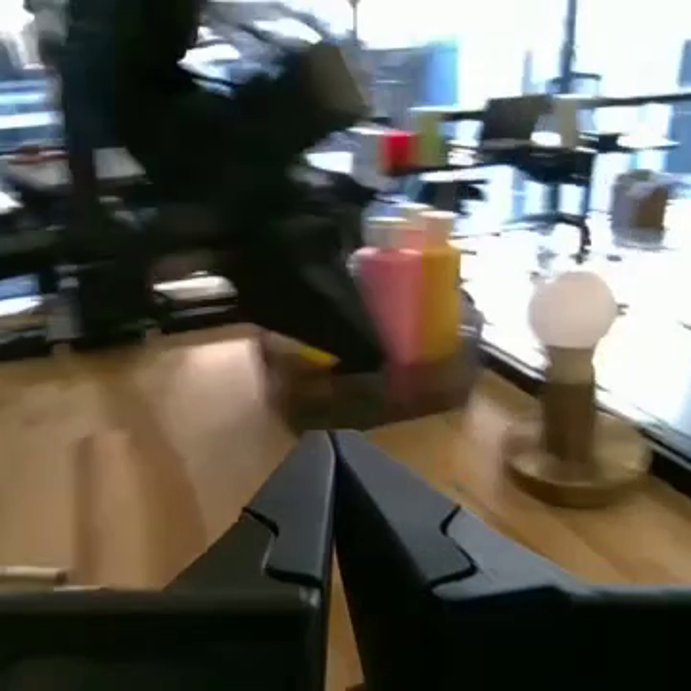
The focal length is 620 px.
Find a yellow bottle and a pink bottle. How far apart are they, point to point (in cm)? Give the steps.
Yellow bottle: at (442, 258), depth: about 52.5 cm
Pink bottle: at (386, 265), depth: about 51.8 cm
Gap across the image: about 4.9 cm
Depth gap = 52.5 - 51.8 = 0.7 cm
Total distance = sqrt(gap across the image^2 + depth gap^2) = sqrt(4.9^2 + 0.7^2) = 4.9 cm
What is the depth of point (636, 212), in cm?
374.3
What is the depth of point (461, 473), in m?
0.472
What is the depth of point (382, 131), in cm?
238.3
